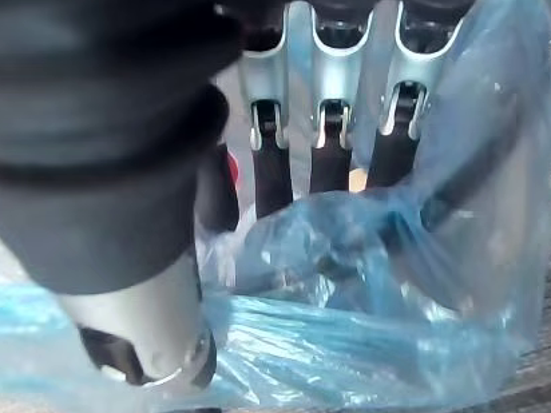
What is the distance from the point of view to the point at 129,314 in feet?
0.25

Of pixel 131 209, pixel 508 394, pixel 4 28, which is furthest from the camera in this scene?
pixel 508 394

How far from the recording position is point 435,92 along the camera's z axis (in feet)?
0.45

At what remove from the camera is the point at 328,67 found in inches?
4.88

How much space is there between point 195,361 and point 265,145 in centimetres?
8.3

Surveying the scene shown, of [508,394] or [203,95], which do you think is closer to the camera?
[203,95]

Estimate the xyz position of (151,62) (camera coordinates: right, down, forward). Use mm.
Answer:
(-14, -17, 48)

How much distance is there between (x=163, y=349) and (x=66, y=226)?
0.141ft

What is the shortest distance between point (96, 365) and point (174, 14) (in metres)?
0.07

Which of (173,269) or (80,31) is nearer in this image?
(80,31)

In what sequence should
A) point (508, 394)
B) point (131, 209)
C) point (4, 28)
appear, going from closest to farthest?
point (4, 28)
point (131, 209)
point (508, 394)

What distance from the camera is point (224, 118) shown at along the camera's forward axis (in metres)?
0.07

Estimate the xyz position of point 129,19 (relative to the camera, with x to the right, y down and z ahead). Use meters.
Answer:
(-0.016, -0.020, 0.045)

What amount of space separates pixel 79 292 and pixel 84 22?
0.144 ft

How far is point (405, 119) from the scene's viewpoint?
0.14 m

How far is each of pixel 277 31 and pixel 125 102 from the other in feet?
0.28

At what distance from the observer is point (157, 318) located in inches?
3.23

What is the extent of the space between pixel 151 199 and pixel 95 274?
17 mm

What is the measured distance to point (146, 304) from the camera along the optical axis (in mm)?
78

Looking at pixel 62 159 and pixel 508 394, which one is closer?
pixel 62 159

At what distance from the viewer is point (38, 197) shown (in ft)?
0.17

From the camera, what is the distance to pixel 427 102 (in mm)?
134

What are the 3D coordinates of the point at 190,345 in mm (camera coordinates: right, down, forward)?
(-20, 33, 98)
